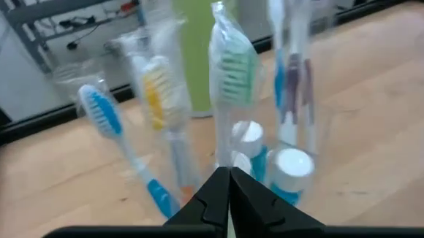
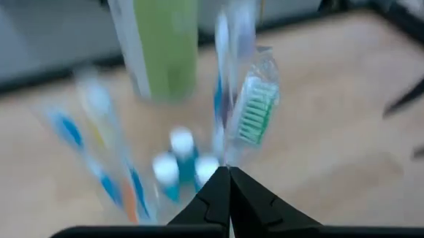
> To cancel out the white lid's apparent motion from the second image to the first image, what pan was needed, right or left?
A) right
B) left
A) right
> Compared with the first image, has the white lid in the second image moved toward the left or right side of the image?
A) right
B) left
B) left
